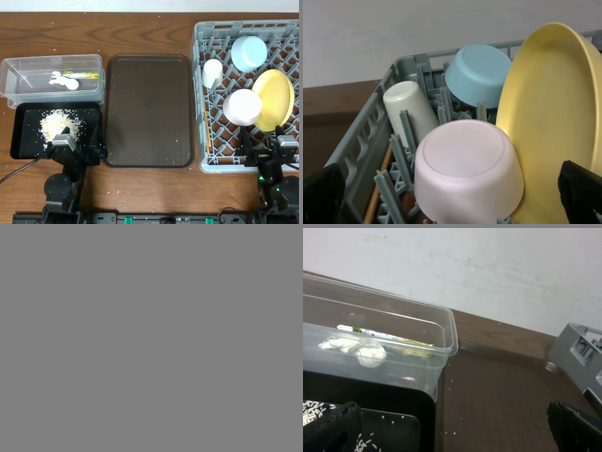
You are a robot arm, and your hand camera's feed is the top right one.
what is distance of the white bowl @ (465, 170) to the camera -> roughly 19.1 centimetres
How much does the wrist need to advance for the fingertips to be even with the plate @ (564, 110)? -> roughly 9.5 centimetres
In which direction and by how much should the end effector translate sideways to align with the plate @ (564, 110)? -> 10.0 centimetres to the right
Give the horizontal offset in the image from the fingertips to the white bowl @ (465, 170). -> 1.6 centimetres to the right
